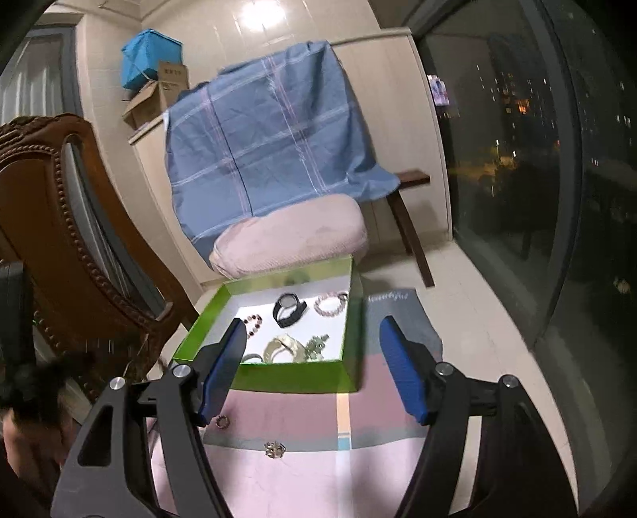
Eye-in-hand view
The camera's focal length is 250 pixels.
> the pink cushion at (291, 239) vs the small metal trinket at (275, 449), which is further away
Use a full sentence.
Between the pink cushion at (291, 239) and the small metal trinket at (275, 449), the object deeper in the scene is the pink cushion.
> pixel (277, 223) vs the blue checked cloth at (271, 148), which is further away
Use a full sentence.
Between pixel (277, 223) and the blue checked cloth at (271, 148), the object deeper in the scene is the blue checked cloth at (271, 148).
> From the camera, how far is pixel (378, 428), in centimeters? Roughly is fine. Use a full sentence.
The z-distance from the camera to pixel (378, 428) is 21 cm.
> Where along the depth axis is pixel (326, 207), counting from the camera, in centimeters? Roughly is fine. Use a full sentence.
In this image, the depth of pixel (326, 207) is roughly 65 cm.
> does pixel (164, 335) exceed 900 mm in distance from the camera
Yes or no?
no
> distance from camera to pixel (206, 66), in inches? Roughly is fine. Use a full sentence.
The estimated depth of pixel (206, 66) from the camera is 41 in.
